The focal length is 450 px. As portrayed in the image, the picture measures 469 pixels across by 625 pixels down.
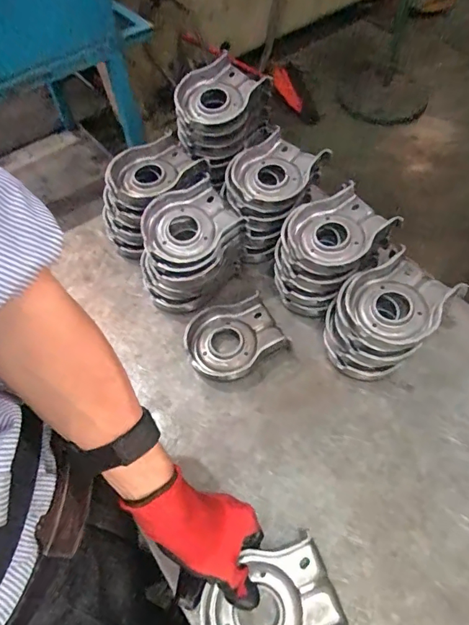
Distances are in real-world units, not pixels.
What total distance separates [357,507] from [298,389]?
147 mm

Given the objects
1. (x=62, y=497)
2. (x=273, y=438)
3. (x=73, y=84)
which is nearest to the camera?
(x=62, y=497)

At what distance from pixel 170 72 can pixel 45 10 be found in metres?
1.015

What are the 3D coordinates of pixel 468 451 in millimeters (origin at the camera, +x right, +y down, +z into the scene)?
(263, 156, 505)

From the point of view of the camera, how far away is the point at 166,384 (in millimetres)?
571

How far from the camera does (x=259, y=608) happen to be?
1.402 ft

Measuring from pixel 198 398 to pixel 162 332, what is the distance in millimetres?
110

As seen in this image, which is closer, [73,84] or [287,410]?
[287,410]

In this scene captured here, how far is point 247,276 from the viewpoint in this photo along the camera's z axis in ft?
2.178

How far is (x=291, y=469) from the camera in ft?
1.650

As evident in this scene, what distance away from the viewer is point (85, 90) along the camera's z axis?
1.876 metres

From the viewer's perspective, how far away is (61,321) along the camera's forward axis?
0.310 m

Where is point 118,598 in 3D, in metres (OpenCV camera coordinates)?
(-0.110, 0.269, 0.423)

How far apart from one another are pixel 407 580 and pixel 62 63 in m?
1.223

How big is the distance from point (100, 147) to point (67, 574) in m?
1.736

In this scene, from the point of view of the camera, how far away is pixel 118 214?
636mm

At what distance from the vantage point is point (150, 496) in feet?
1.160

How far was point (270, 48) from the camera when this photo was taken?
90.91 inches

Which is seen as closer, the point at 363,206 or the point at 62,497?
the point at 62,497

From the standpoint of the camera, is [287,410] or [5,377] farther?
[287,410]

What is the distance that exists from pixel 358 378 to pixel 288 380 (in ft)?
0.284

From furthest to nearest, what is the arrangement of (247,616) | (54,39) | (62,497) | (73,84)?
(73,84)
(54,39)
(247,616)
(62,497)

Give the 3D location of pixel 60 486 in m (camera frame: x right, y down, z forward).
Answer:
(-0.139, 0.139, 0.358)
